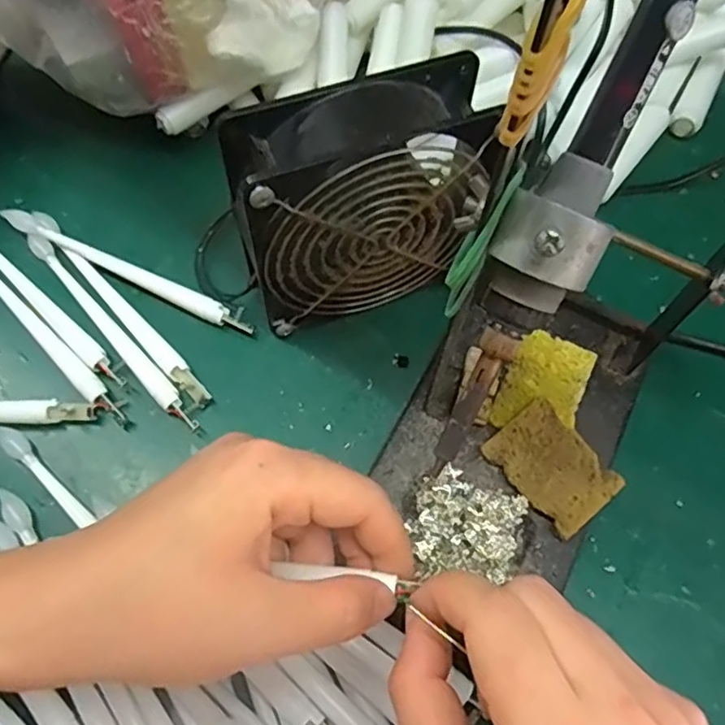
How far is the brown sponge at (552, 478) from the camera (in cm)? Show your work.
Endpoints: (509, 422), (597, 513)
Actual size ≈ 6.0 cm
Size in pixels = √((597 - 509)² + (513 - 422)²) = 127 px
Focal length ≈ 610 px
Depth = focal length × actual size / size in pixels = 610 × 6.0 / 127 = 28.8 cm
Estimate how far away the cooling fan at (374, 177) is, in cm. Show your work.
Endpoints: (229, 190), (501, 115)
Actual size ≈ 13.4 cm
Size in pixels = √((501 - 229)² + (190 - 115)²) = 282 px
Depth = focal length × actual size / size in pixels = 610 × 13.4 / 282 = 29.0 cm
